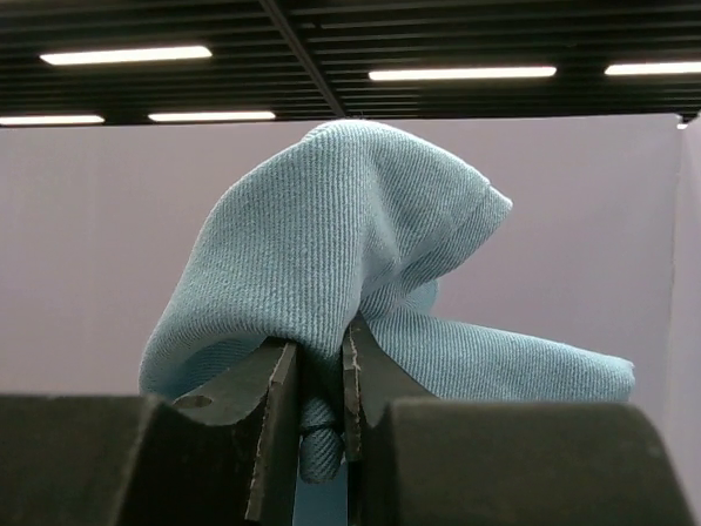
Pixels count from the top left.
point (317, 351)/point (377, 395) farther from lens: point (317, 351)
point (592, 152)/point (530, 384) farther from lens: point (592, 152)
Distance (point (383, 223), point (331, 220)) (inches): 0.9
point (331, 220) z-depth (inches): 4.5
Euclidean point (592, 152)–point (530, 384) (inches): 26.0
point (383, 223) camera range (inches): 5.2
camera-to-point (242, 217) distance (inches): 4.6
